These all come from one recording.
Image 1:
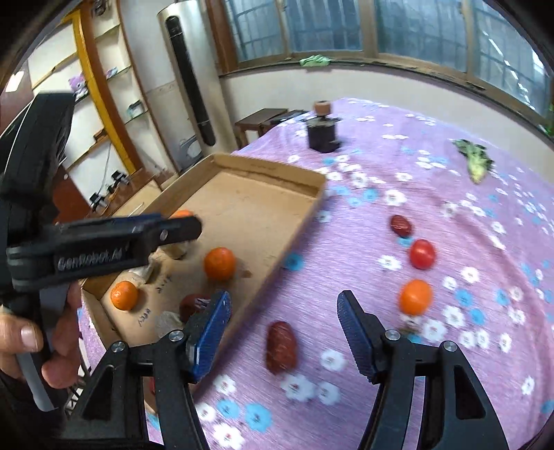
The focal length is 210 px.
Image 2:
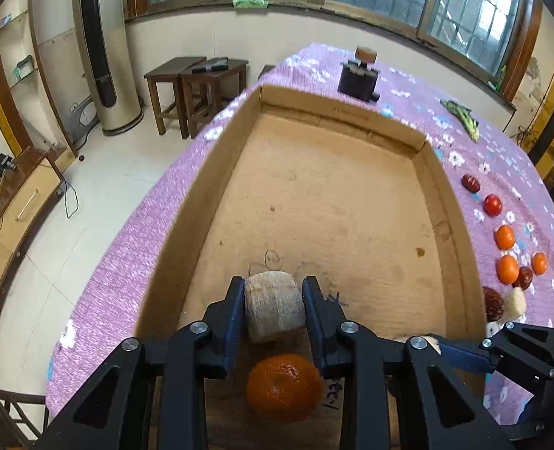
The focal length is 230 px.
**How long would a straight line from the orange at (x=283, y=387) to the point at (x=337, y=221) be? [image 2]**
12.1 cm.

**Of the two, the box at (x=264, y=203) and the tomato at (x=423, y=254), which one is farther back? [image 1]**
The box.

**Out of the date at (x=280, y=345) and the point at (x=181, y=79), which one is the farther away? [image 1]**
The point at (x=181, y=79).

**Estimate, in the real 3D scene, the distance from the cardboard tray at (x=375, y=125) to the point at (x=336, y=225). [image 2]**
14.2 cm.

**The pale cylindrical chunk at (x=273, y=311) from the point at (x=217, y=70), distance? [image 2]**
131.5 cm.

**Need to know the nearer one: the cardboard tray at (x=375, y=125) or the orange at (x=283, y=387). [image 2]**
The orange.

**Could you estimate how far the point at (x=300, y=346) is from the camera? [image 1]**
16.3 cm.

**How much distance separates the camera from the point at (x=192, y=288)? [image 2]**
12.9 cm.

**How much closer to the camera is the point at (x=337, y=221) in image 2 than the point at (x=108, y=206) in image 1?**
113.8 cm.

